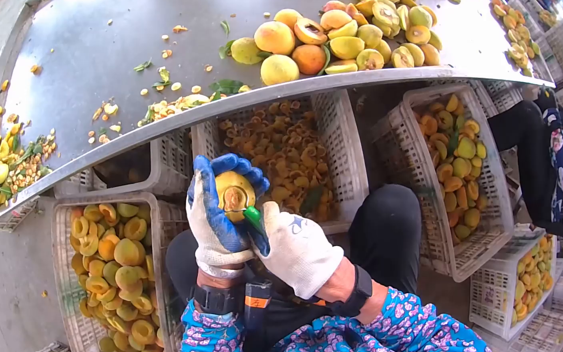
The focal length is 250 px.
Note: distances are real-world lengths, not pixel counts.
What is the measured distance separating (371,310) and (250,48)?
43.3cm

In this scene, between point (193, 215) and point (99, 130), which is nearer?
point (193, 215)

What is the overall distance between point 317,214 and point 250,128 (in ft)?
1.14

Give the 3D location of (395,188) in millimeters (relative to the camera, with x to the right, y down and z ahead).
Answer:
(189, 17, 375)

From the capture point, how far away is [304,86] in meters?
0.35

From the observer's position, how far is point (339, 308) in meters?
0.24

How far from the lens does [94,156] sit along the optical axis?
0.32 metres

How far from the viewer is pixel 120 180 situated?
0.67 m

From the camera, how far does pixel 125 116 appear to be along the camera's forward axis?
0.38m

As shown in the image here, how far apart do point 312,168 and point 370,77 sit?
37.2 cm

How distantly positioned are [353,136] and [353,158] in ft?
0.17

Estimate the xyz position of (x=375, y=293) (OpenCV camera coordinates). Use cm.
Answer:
(11.3, 13.2, 24.9)

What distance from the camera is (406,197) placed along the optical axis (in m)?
0.35

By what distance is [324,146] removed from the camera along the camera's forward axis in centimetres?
73.2

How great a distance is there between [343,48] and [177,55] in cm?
30.6

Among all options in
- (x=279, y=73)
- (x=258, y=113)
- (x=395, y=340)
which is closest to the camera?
(x=395, y=340)

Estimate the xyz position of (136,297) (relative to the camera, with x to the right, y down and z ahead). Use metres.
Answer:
(-0.332, 0.276, 0.445)

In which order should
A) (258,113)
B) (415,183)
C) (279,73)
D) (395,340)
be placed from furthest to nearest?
1. (258,113)
2. (415,183)
3. (279,73)
4. (395,340)

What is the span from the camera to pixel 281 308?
37.1 cm

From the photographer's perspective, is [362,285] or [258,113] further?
[258,113]

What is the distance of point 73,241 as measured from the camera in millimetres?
468

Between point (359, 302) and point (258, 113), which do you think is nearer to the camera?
point (359, 302)

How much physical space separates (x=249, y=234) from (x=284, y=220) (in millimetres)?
52
